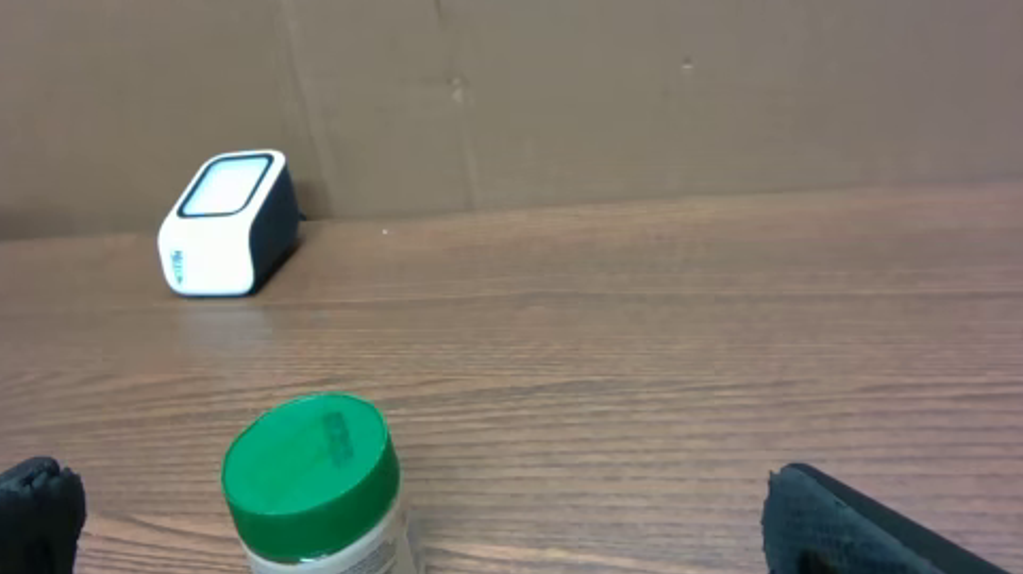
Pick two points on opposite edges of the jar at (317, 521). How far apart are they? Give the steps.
True size ≈ 5.9 cm
Edges: (243, 541), (401, 499)
Size in pixels = √((401 - 243)² + (541 - 499)²) = 163 px
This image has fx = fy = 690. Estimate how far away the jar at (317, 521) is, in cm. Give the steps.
Depth = focal length · true size / size in pixels = 690 · 5.9 / 163 = 25.0 cm
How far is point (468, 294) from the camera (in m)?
0.52
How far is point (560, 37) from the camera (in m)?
0.57
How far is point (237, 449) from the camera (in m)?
0.27
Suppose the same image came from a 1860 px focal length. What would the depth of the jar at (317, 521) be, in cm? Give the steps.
Depth = focal length · true size / size in pixels = 1860 · 5.9 / 163 = 67.3 cm
